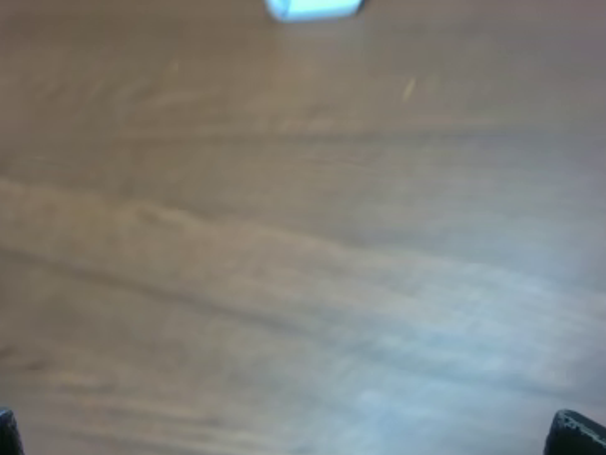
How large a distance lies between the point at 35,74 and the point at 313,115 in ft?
1.113

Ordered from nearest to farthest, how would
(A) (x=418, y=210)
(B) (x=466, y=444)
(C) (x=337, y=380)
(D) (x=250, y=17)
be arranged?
(B) (x=466, y=444)
(C) (x=337, y=380)
(A) (x=418, y=210)
(D) (x=250, y=17)

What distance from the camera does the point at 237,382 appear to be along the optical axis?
0.432 meters

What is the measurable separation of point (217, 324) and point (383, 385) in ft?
0.479

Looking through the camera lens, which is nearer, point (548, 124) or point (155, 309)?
point (548, 124)

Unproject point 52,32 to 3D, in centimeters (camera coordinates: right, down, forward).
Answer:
(-29.2, -22.7, 61.8)

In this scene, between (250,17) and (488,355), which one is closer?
(488,355)

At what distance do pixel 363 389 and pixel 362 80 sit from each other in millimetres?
268

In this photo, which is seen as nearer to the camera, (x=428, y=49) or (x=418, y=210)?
(x=418, y=210)

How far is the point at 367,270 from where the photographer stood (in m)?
0.435

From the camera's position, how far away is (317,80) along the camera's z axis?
505mm

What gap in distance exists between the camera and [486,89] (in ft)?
1.512

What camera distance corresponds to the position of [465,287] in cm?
41.3

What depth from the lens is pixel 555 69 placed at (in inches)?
17.79

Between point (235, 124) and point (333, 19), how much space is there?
0.138m

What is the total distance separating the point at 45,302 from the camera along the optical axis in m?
0.502

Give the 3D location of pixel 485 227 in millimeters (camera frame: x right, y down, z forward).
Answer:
(141, 0, 424)

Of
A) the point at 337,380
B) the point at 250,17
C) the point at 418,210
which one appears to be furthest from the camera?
the point at 250,17

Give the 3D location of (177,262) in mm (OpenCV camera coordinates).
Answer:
(-113, 31, 480)

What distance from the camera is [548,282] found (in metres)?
0.400

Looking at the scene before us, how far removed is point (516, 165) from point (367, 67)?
16.0 cm

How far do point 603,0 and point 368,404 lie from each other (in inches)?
15.03

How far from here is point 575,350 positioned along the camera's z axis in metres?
0.381
